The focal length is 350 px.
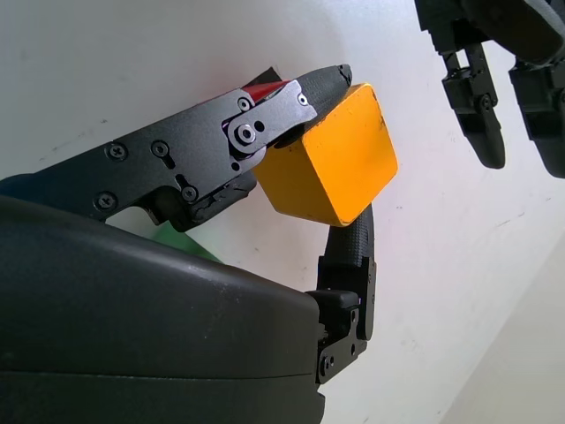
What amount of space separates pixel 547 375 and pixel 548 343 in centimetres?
7.1

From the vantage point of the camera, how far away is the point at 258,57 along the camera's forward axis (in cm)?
23.2

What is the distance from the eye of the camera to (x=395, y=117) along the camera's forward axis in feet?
1.057

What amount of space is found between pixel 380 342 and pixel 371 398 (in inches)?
3.11

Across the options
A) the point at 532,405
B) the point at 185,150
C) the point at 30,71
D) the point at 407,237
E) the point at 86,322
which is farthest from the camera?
the point at 532,405

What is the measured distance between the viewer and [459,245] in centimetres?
44.7

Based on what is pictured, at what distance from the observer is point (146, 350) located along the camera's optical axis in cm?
5.7

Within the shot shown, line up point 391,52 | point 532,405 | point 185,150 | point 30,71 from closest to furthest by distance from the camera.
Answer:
point 185,150, point 30,71, point 391,52, point 532,405

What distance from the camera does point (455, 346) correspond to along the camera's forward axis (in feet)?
1.700

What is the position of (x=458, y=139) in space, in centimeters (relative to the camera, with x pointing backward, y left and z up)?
(-38.9, -19.0, 8.3)

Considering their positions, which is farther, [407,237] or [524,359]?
[524,359]

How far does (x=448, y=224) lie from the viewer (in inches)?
16.56

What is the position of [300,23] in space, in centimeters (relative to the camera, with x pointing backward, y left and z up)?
(-24.4, -0.7, 13.4)

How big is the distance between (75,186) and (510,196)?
1.838ft

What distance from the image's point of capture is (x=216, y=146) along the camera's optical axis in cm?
8.6

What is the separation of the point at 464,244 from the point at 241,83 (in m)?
0.369

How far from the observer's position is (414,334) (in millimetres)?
438

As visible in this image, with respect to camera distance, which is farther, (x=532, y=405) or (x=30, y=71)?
(x=532, y=405)

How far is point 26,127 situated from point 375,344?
37.1 centimetres

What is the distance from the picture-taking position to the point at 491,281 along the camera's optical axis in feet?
1.747

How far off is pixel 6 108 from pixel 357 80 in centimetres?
23.5

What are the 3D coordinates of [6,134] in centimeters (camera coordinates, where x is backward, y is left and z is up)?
(-16.7, 13.7, 3.8)

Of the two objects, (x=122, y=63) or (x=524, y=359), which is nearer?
(x=122, y=63)
